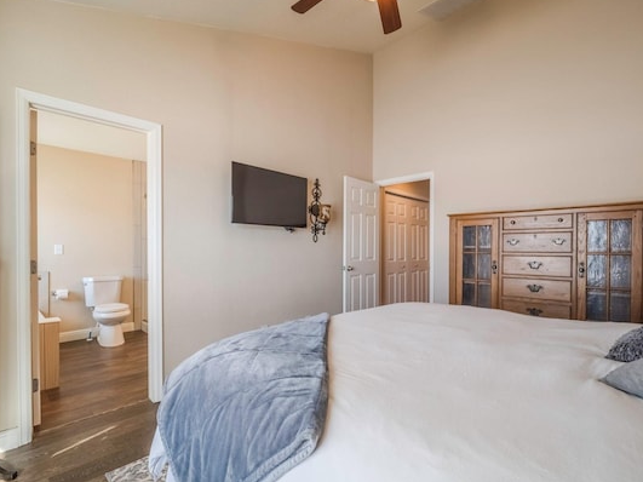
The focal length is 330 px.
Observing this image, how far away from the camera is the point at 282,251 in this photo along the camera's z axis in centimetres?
323

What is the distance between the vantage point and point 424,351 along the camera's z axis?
4.00 feet

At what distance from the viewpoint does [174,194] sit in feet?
8.20

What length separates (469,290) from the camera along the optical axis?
2979mm

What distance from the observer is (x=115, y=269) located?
426 cm

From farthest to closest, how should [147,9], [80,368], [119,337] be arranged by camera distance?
[119,337], [80,368], [147,9]

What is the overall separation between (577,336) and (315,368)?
3.87 feet

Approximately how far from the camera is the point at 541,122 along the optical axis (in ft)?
9.80

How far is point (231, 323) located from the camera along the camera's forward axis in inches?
110

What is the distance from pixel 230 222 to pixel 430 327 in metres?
1.88

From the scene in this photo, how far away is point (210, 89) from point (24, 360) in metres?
2.26

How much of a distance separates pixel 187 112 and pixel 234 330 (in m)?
1.82

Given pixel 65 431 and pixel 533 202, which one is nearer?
pixel 65 431

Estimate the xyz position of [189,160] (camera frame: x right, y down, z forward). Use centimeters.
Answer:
(-104, -63, 259)

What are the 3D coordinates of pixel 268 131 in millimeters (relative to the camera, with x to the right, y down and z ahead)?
(-506, -1023, 3124)

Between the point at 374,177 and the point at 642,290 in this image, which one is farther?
the point at 374,177

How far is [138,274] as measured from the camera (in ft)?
14.6

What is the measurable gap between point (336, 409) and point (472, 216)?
8.52ft

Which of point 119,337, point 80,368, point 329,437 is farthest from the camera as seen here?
point 119,337

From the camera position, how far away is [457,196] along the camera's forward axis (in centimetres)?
348

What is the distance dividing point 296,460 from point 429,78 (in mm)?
3956

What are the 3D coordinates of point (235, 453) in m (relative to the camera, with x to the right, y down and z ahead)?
(-0.22, 0.55, 0.82)
